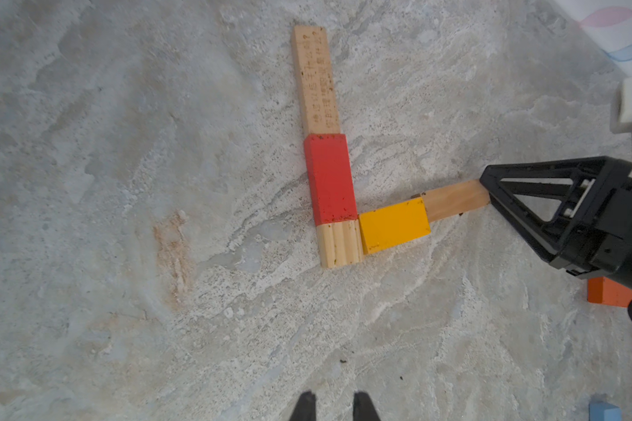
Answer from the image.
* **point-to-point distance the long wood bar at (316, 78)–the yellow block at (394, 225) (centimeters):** 11.6
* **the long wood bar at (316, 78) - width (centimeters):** 2.6
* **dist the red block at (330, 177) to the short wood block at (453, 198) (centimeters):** 11.5
